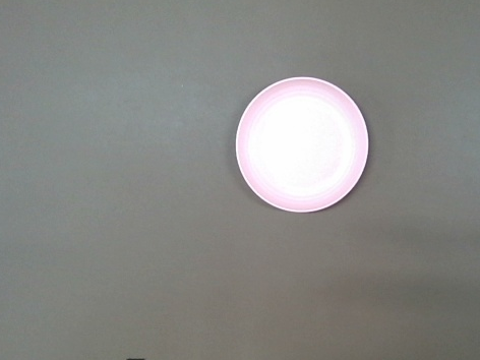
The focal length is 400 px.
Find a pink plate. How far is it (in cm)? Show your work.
Pixel: (301, 144)
Edges: (302, 77), (302, 212)
Span in pixels = 212 - 77 = 135 px
Physical span ~ 19.9 cm
Depth = focal length * physical span / span in pixels = 400 * 19.9 / 135 = 59.0 cm
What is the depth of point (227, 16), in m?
0.58
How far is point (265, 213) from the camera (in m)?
0.64
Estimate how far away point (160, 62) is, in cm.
60.0
